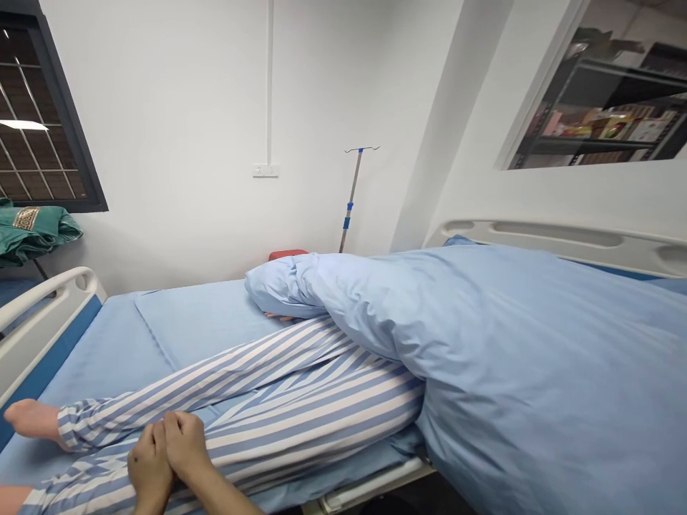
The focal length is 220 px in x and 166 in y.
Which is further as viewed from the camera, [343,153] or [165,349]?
[343,153]

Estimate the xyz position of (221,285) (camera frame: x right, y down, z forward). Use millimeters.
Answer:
(-580, 192, 988)

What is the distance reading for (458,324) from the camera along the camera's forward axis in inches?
19.60

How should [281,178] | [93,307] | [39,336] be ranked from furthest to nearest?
[281,178] > [93,307] > [39,336]

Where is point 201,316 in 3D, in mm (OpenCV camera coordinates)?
(-522, 310, 737)

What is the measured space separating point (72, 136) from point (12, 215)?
1.976 feet

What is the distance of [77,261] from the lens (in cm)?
86.0

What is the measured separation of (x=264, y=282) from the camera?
753mm

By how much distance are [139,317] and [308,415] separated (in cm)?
70.7

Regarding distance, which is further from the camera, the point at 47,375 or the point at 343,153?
the point at 343,153

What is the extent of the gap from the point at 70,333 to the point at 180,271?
91.5 cm

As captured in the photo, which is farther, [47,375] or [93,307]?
[93,307]

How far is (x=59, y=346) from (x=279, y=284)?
0.719 meters

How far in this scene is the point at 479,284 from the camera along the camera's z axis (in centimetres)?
64.5

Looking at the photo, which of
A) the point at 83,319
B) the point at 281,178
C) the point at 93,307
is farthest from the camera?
the point at 281,178

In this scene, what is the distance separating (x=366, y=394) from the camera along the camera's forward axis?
50.2 centimetres

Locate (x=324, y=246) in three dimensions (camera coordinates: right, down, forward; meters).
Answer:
(-0.145, -0.111, 1.765)

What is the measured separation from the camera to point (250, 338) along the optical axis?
69.7cm

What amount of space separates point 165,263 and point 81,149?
0.996m

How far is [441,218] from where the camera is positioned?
174.2 cm

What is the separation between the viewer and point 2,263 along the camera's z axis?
1.494ft

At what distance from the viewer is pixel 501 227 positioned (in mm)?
1624

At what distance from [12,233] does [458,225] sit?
2244mm
